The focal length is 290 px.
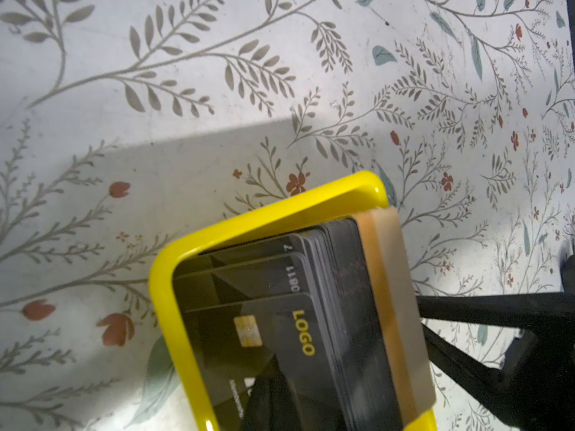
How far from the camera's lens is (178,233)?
0.114m

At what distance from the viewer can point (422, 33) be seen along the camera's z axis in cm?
21.7

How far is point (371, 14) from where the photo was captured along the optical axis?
0.614 feet

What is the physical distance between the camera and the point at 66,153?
94 mm

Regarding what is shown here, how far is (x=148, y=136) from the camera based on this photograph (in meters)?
0.110

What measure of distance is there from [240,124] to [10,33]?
0.266 ft

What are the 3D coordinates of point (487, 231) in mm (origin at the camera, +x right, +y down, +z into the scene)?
(169, 13, 259)

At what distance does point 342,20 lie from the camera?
172mm

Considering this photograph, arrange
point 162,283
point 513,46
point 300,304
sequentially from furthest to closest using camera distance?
1. point 513,46
2. point 300,304
3. point 162,283

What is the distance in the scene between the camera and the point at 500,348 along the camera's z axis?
0.265m

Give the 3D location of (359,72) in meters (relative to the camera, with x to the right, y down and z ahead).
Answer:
(0.042, -0.079, 0.179)

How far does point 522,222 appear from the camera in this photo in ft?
0.986

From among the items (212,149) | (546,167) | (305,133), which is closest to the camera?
(212,149)

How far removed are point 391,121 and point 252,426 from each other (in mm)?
178

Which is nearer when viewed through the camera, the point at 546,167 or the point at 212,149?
the point at 212,149

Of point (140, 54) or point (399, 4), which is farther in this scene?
point (399, 4)

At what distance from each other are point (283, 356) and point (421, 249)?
143mm

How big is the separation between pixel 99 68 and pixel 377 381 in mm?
147

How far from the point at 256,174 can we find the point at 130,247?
0.200ft

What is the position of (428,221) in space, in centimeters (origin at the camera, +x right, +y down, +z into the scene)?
(9.7, 0.4, 21.1)

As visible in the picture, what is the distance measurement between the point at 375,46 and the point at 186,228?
0.516 ft

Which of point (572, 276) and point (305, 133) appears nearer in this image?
point (305, 133)

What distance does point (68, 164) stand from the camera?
0.310 ft
